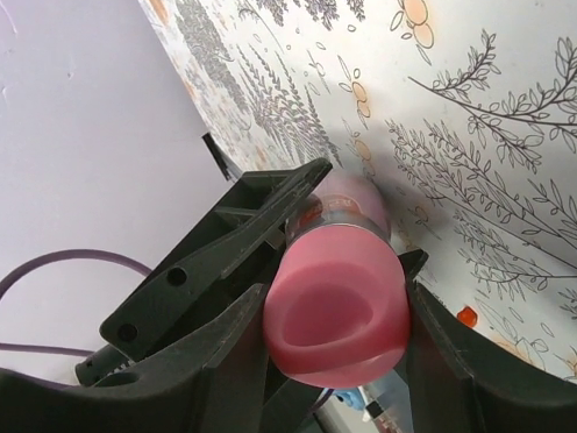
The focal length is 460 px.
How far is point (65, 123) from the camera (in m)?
0.638
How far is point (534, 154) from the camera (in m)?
0.119
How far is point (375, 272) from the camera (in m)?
0.128
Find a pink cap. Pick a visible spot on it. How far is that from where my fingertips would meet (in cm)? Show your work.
Where the fingertips would meet: pixel (338, 293), depth: about 14.9 cm
Pink cap: pixel (335, 305), depth: about 12.6 cm
Ahead = object depth - fingertip depth = 12.6 - 14.9 = -2.3 cm
Right of the fingertips: about -0.1 cm
Down from the fingertips: about 0.0 cm
Straight-line distance = sqrt(ahead^2 + right^2 + down^2) = sqrt((-2.3)^2 + (-0.1)^2 + 0.0^2) = 2.3 cm
